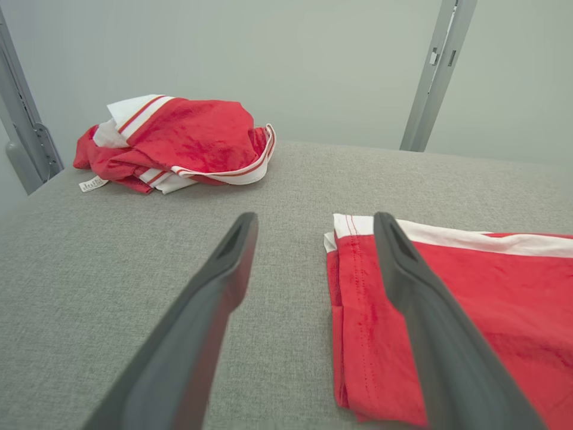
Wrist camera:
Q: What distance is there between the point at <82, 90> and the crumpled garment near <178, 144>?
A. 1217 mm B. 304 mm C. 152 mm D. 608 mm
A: D
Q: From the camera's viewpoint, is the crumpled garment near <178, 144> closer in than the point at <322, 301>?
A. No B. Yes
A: A
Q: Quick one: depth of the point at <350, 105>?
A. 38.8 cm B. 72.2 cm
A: B
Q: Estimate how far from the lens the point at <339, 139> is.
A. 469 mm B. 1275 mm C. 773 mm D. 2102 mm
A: C
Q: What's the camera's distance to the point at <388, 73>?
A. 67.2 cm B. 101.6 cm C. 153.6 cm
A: A
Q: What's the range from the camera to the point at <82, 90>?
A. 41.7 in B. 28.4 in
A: B
